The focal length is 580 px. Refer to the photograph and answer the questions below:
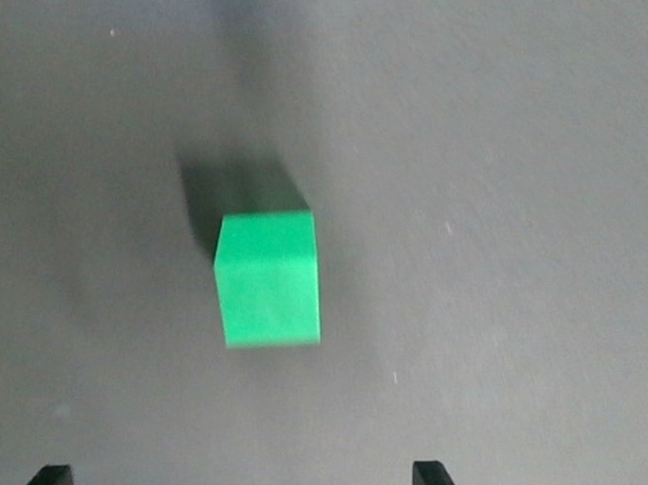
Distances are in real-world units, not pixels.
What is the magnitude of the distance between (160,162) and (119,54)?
0.039m

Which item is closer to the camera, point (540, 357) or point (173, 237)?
point (173, 237)

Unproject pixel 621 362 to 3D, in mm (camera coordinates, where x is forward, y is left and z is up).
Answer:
(271, -136, -55)

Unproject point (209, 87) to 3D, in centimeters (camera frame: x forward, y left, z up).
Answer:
(19.7, 3.9, 5.3)

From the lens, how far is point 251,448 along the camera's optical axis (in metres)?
0.286

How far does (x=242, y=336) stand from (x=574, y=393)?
0.171m

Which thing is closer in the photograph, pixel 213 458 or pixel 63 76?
pixel 63 76

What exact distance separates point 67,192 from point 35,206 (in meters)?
0.015

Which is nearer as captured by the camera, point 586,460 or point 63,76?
point 63,76

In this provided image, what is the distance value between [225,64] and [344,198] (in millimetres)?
65

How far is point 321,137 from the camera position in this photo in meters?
0.208

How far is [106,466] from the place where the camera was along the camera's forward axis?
0.287 metres

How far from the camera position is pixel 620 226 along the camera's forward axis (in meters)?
0.234

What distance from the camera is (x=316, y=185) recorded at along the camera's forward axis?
21.8 centimetres

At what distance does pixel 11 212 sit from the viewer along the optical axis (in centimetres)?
21.4

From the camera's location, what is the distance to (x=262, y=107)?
0.202 meters

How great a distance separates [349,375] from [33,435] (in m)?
0.161

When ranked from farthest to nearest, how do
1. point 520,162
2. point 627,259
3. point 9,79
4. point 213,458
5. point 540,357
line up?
point 213,458, point 540,357, point 627,259, point 520,162, point 9,79

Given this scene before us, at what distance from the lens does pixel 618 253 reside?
24.0cm

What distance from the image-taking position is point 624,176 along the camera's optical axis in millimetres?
223

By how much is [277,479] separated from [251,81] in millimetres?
208

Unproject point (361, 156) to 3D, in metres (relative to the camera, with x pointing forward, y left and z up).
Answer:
(0.213, -0.013, 0.031)

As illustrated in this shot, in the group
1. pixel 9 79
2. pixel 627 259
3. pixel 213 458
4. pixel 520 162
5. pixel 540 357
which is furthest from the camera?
pixel 213 458
